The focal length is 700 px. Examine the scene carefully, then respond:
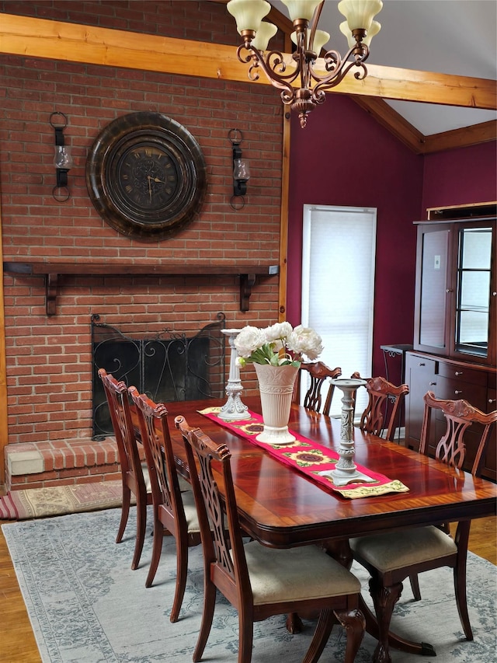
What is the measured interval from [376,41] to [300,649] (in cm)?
435

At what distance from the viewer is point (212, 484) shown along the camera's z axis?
2.45m

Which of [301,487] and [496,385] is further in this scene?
[496,385]

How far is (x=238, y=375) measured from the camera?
370cm

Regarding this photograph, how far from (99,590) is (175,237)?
8.98 ft

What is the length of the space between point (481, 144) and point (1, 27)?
12.7ft

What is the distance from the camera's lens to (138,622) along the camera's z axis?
9.92 ft

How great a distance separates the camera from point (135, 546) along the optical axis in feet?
12.0

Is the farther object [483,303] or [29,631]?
[483,303]

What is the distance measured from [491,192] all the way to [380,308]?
137 centimetres

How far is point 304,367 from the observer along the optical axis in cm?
417

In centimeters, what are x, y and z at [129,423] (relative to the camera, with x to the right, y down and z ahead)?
(-58, 45, 342)

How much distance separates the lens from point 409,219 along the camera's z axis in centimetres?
636

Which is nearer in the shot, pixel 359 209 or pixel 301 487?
pixel 301 487

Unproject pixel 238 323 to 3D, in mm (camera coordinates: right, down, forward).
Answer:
(-77, -61, 5566)

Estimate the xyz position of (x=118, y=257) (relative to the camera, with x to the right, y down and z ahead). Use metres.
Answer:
(-0.94, -0.53, 5.08)

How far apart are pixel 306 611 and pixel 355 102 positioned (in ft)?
15.2

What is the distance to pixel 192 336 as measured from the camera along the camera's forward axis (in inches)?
213

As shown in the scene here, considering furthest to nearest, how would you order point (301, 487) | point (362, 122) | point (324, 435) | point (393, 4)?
point (362, 122) > point (393, 4) > point (324, 435) > point (301, 487)

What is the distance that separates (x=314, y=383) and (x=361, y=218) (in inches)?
93.3

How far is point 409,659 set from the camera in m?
2.79

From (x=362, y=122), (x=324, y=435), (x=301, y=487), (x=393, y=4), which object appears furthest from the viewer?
(x=362, y=122)

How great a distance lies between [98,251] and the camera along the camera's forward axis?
16.5ft
